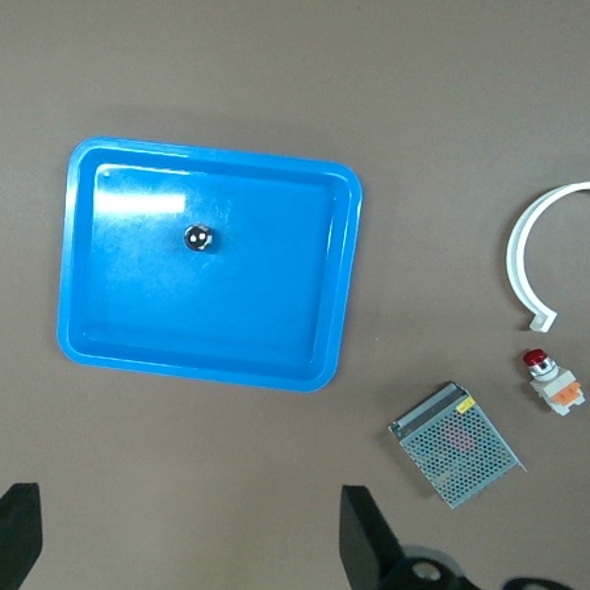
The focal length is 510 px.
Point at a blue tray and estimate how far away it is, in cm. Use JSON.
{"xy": [208, 266], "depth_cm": 61.4}
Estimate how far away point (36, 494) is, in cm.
14.9
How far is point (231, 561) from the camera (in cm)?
67.1
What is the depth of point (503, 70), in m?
0.57
